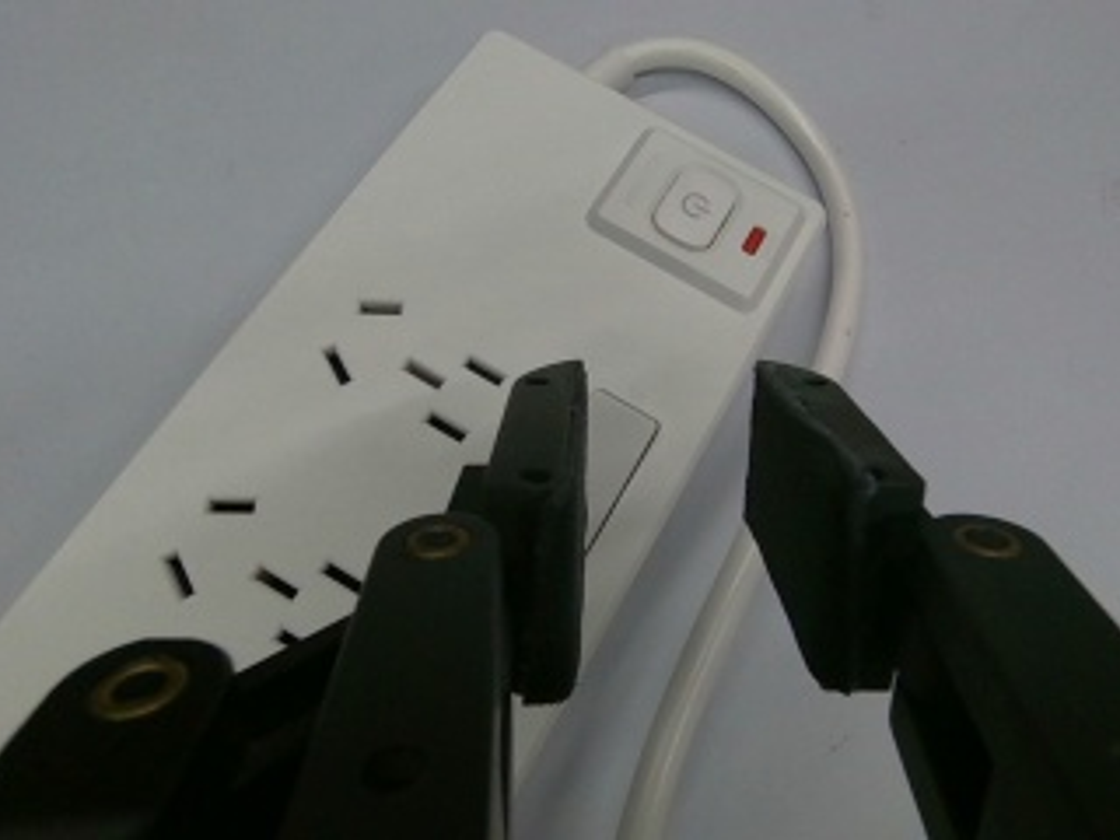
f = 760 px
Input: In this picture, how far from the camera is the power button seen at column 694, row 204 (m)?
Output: ~0.155 meters
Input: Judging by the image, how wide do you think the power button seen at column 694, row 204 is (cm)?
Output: ~1.4 centimeters
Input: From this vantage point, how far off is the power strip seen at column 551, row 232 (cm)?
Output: ~15.2 centimeters
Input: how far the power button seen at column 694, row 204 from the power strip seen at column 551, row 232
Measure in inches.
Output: ~1.2 inches
